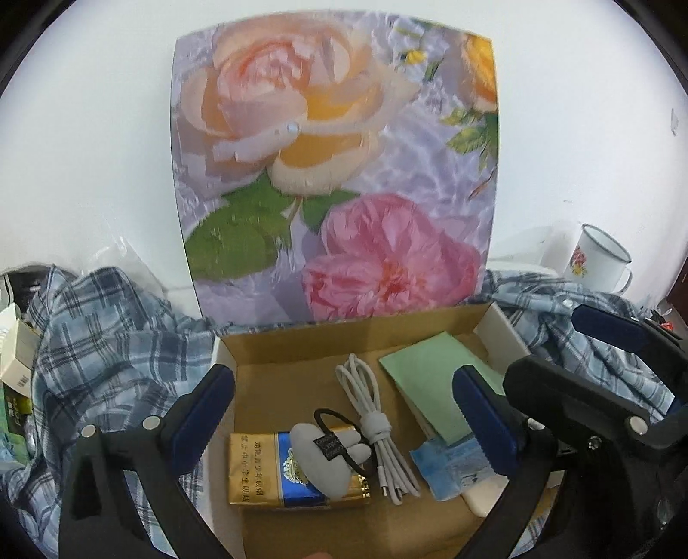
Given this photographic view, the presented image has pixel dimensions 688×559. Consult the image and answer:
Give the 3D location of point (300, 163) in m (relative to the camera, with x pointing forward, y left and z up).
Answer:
(0.189, 0.034, 0.099)

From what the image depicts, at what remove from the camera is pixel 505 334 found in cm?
19.9

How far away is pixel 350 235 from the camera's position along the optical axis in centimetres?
22.1

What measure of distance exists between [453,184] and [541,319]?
172mm

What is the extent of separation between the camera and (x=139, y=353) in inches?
6.64

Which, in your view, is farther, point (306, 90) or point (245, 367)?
point (245, 367)

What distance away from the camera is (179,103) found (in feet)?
0.486

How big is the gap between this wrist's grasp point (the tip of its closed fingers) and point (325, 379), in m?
0.080

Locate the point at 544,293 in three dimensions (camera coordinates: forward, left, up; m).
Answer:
(0.242, -0.231, -0.004)

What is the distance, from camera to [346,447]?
139mm

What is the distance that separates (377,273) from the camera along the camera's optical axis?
9.43 inches

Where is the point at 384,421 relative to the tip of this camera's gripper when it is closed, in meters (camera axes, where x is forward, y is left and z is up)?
(0.029, -0.027, -0.053)

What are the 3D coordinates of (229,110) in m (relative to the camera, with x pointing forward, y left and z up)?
(0.160, 0.091, 0.143)

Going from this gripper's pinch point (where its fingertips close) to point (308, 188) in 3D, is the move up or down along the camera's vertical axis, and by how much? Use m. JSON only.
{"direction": "up", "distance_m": 0.116}

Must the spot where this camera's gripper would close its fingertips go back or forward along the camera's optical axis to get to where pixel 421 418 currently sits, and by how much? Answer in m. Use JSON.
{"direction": "forward", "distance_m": 0.026}

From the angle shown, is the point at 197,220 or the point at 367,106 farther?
the point at 197,220

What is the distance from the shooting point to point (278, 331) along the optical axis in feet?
0.621

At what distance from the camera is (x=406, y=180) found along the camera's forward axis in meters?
0.203

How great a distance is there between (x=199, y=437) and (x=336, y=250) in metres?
0.181

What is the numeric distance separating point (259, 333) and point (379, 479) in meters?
0.135

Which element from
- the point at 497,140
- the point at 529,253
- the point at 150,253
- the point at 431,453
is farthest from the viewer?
the point at 529,253

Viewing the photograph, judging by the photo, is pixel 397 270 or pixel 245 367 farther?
pixel 397 270

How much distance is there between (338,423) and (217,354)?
0.099 m

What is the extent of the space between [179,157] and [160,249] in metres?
0.131

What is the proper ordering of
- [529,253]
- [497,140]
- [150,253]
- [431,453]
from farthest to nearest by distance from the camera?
[529,253], [150,253], [497,140], [431,453]

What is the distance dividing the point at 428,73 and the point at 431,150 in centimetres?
7.3

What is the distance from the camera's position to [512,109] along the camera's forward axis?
20.7 centimetres
